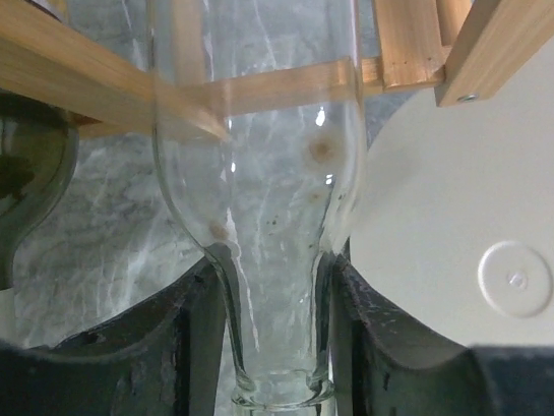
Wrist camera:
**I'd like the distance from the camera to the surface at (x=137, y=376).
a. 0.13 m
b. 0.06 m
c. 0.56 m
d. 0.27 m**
b

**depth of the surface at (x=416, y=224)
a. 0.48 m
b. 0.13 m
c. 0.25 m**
c

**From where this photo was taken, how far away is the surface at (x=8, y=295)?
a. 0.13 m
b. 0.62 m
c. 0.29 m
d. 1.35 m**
a

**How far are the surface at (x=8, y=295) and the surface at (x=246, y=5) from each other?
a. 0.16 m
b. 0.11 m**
b

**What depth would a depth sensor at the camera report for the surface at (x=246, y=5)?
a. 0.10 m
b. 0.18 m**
a

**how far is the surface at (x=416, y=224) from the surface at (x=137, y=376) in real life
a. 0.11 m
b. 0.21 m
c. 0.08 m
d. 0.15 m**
b

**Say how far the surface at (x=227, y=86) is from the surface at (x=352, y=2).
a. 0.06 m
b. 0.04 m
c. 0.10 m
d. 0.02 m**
b

